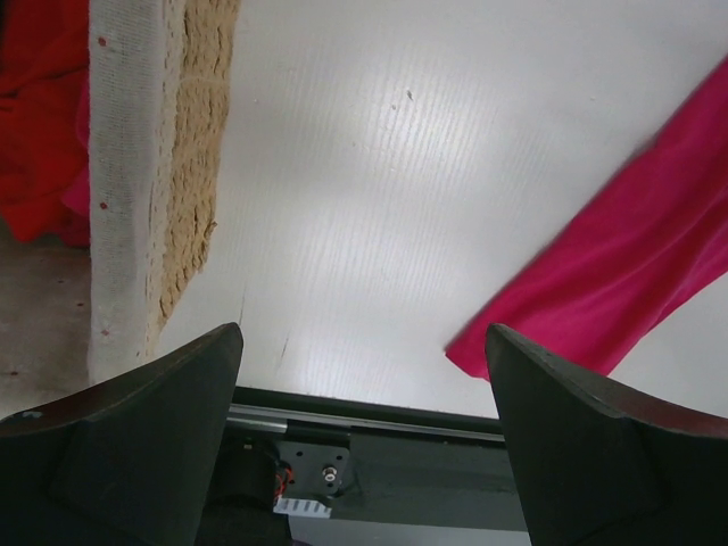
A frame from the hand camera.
From the camera's viewpoint, the closer of the spot at (x=703, y=155) and the spot at (x=503, y=371) is the spot at (x=503, y=371).
Comparing the spot at (x=211, y=94) with the spot at (x=304, y=329), the object at greater depth is the spot at (x=304, y=329).
Relative to the camera, the spot at (x=658, y=158) sits at a depth of 33 cm.
The spot at (x=179, y=275) lies at roughly 26 cm from the camera.
The camera sees the spot at (x=339, y=471) at a depth of 45 cm.
